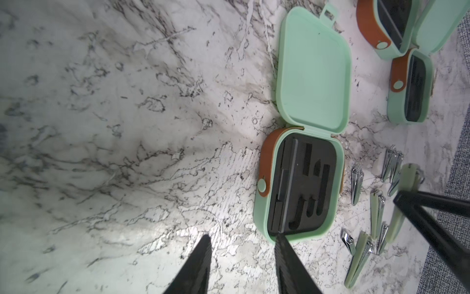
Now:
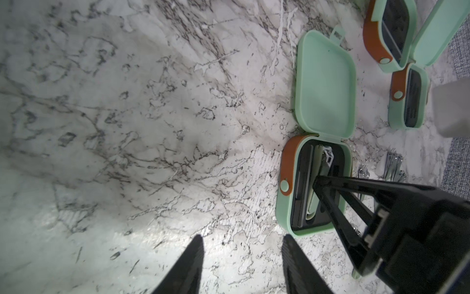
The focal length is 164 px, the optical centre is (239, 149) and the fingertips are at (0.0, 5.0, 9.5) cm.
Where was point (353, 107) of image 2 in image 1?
[348, 98]
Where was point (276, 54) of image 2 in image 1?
[245, 33]
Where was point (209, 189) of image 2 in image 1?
[161, 195]
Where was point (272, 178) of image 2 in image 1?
[244, 180]
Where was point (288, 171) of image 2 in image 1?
[266, 170]
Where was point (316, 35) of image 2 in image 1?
[303, 13]
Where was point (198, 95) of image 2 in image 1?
[140, 81]
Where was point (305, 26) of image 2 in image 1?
[283, 1]
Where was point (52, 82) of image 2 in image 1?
out of view
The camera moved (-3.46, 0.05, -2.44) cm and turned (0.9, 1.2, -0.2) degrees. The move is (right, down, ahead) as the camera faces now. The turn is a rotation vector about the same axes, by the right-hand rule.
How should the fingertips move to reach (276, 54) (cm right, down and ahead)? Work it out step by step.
Same point in image 1: (245, 33)
Lens distortion: small
Corrected for the turn = (245, 33) rotated by (-0.9, -1.2, 0.2) degrees = (242, 37)
Parallax in x = 242 - 276 = -34 px
Pixels from centre = 242 - 239 = 3 px
Depth = (focal length * move right - pixels from centre * move ahead) / parallax = (164 * (-3.46) - 3 * (-2.44)) / (-34) = (-567.44 - (-7.32)) / (-34) = -560.12 / (-34) = 16.5 cm
Right of the camera ~ 3.7 cm
Down from the camera ~ -9.0 cm
From the fingertips = (right, down, depth) - fingertips = (3.7, -9.0, 16.5) - (0.0, 5.0, 9.5) = (3.7, -14.0, 7.0) cm
Is that point where the fingertips would close? no
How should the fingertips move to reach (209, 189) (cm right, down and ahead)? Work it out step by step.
Same point in image 1: (161, 195)
Lens distortion: small
Corrected for the turn = (161, 195) rotated by (-0.9, -1.2, 0.2) degrees = (156, 198)
Parallax in x = 156 - 209 = -53 px
Pixels from centre = 156 - 239 = -83 px
Depth = (focal length * move right - pixels from centre * move ahead) / parallax = (164 * (-3.46) - (-83) * (-2.44)) / (-53) = (-567.44 - 202.52) / (-53) = -769.96 / (-53) = 14.5 cm
Right of the camera ~ -2.6 cm
Down from the camera ~ 3.3 cm
From the fingertips = (right, down, depth) - fingertips = (-2.6, 3.3, 14.5) - (0.0, 5.0, 9.5) = (-2.6, -1.7, 5.0) cm
Is that point where the fingertips would close? no
